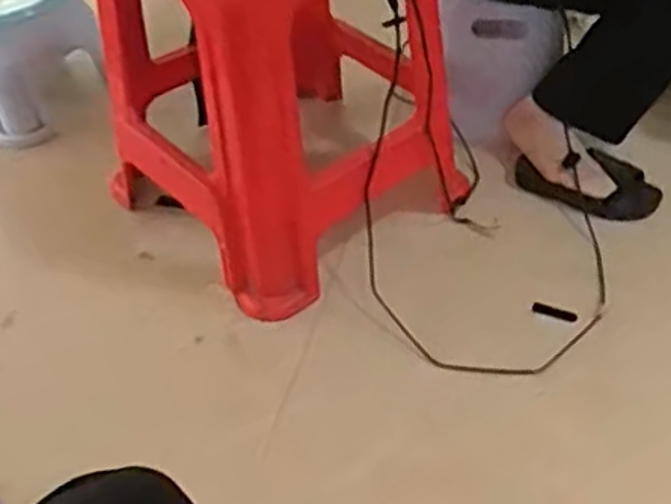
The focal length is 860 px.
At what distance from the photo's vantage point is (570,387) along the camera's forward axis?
1.028m

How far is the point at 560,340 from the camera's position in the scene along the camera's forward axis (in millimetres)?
1075

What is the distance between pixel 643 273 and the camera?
114.9 cm

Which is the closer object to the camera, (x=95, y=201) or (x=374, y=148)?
(x=374, y=148)

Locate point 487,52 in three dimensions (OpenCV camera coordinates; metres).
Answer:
(0.231, -0.304, 1.301)

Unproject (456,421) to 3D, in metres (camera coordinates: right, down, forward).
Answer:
(0.140, 0.198, 0.996)

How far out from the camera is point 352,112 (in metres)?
1.459

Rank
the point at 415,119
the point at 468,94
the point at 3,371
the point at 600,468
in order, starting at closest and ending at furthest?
the point at 600,468
the point at 3,371
the point at 415,119
the point at 468,94

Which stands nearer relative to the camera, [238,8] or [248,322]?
[238,8]

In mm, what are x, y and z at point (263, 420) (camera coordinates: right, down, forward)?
(-83, 198, 1034)

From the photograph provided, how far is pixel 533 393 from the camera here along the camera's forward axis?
101.6 cm

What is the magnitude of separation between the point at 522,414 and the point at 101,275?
59.2 centimetres

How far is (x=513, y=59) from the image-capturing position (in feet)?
4.224

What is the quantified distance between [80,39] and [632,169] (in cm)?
82.2

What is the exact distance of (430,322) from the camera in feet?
3.532

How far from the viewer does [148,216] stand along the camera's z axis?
125.6cm

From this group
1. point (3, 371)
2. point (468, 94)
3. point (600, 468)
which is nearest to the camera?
point (600, 468)

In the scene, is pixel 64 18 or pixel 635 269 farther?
pixel 64 18

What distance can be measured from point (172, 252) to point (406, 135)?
14.10 inches

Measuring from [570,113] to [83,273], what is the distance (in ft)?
2.421

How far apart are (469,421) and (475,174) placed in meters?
0.471

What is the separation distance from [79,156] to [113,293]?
9.47 inches

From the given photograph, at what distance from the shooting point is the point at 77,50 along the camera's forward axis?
4.324ft
